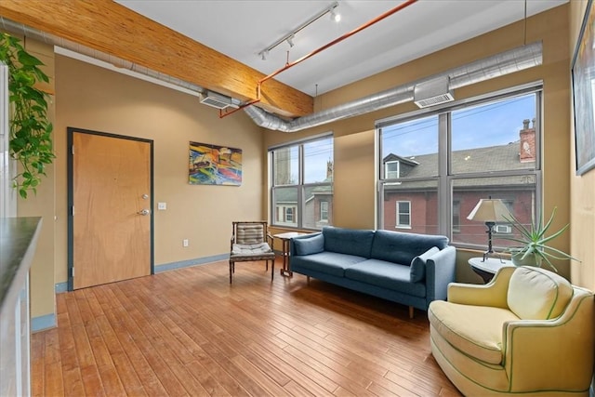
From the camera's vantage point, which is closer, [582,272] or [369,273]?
[582,272]

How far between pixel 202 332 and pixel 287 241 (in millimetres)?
2046

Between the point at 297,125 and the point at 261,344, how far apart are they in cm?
347

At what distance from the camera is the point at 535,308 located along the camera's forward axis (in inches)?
66.3

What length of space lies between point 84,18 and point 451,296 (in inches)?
161

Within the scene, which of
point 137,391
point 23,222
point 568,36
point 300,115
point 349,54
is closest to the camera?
point 23,222

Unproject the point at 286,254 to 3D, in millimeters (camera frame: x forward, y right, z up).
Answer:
(4289, -177, -923)

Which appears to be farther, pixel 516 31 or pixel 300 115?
pixel 300 115

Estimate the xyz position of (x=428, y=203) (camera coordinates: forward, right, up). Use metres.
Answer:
(3.58, 1.80, -0.06)

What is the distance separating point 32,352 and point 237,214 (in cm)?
357

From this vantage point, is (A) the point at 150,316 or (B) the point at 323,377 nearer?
(B) the point at 323,377

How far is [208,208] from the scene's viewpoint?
4957 mm

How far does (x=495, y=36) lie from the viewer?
2.95 meters

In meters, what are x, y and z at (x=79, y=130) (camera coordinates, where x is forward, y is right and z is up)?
(3.57, -3.00, 0.93)

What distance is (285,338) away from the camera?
2.33 metres

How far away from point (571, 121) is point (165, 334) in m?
4.26

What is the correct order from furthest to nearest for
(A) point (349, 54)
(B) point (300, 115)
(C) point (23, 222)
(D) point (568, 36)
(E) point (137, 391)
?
(B) point (300, 115) → (A) point (349, 54) → (D) point (568, 36) → (E) point (137, 391) → (C) point (23, 222)

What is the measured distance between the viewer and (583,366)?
1.41 metres

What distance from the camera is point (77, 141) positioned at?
3.56 m

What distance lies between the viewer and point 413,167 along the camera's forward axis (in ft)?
12.3

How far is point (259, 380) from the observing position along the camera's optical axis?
181cm

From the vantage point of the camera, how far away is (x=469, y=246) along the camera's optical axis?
3188 millimetres

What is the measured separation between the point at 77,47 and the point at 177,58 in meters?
0.90
